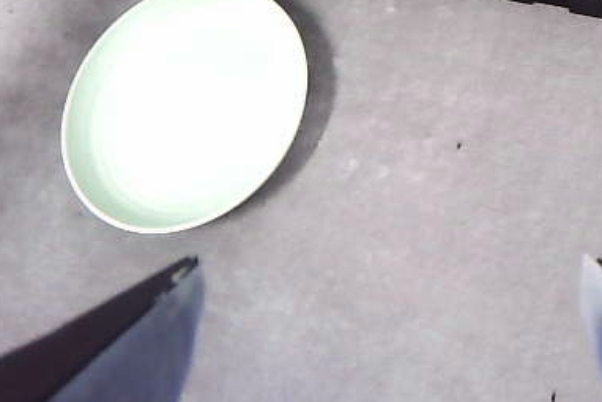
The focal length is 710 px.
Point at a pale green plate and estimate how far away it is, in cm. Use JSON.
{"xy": [185, 101], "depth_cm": 55.3}
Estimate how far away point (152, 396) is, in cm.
10.7
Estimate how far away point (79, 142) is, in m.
0.54
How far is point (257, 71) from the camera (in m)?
0.54
